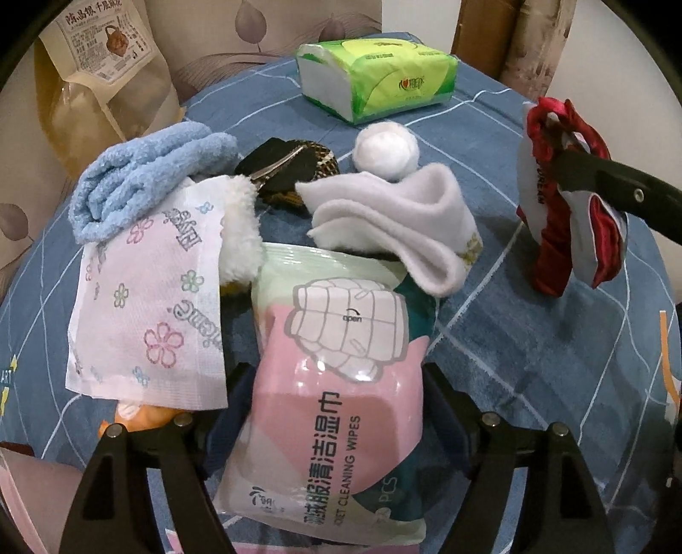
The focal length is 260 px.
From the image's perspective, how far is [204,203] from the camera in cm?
8.5

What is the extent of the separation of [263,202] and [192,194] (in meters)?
0.070

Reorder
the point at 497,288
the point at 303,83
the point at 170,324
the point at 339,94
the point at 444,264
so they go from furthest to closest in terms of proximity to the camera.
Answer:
the point at 303,83 > the point at 339,94 > the point at 497,288 > the point at 444,264 > the point at 170,324

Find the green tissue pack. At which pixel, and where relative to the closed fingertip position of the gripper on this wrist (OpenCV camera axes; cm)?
[375, 77], offset (3.1, -20.2, 1.9)

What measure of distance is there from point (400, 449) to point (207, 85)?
448 millimetres

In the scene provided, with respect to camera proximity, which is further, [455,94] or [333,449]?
[455,94]

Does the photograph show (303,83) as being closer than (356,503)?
No

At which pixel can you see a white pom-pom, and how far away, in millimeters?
(386, 149), 138 millimeters

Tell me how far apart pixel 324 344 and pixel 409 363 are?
0.032 meters

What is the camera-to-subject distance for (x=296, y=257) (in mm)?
118

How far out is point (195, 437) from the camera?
63 mm

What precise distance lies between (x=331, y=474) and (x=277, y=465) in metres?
0.019

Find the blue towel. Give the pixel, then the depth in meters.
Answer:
(145, 179), 0.071 meters

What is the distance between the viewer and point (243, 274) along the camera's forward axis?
0.104 meters

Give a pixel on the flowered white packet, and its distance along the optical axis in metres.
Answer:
(149, 307), 0.068 metres

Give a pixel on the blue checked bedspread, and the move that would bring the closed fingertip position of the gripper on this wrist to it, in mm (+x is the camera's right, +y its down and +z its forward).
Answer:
[533,341], offset (111, -8, -15)

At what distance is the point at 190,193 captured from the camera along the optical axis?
8.7 centimetres

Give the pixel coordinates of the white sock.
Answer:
(397, 222)

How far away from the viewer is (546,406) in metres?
0.100

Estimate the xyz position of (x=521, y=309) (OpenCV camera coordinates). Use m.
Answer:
(0.107, 0.009, 0.123)

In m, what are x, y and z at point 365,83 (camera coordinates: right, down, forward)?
(0.022, -0.160, 0.151)

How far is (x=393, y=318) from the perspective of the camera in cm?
9.9

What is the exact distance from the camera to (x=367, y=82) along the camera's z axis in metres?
0.150
